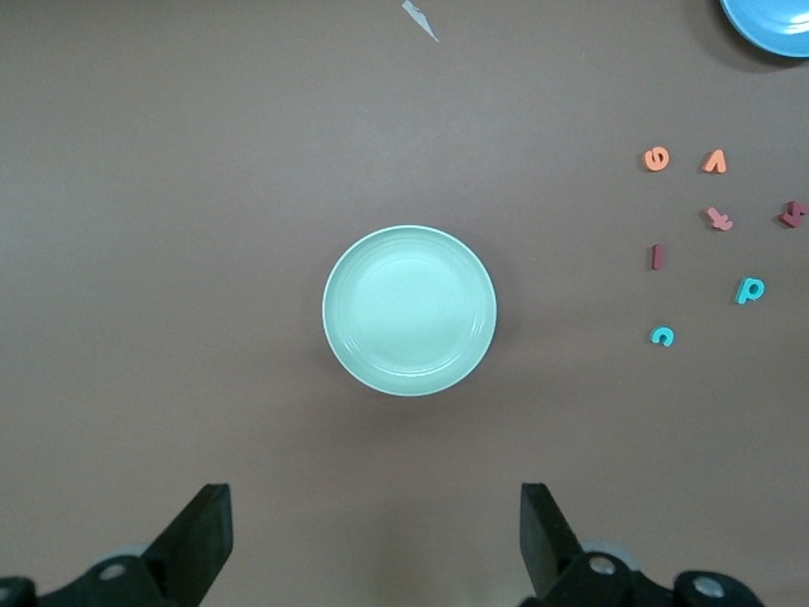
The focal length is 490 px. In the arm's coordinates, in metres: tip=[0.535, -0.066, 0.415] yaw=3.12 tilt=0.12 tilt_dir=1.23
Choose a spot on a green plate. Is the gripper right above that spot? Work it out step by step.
Green plate: at (408, 297)
Going straight down, the gripper lands at: (412, 291)
Error right in the picture ≈ -0.005 m
Error up in the picture ≈ -0.007 m
Picture right, in the arm's axes = (cos(yaw), sin(yaw)) = (cos(3.12), sin(3.12)) = (-1.000, 0.022)
Picture up, in the arm's axes = (-sin(yaw), cos(yaw)) = (-0.022, -1.000)
Move = error right × picture right + error up × picture up = -0.005 × (-1.000, 0.022) + (-0.007) × (-0.022, -1.000) = (0.005, 0.007) m
New position = tip + move = (0.535, -0.066) + (0.005, 0.007) = (0.540, -0.059) m
Distance to move = √(0.005² + 0.007²) = 0.009 m
Lined up (within 0.02 m)? 0.009 < 0.02, so yes
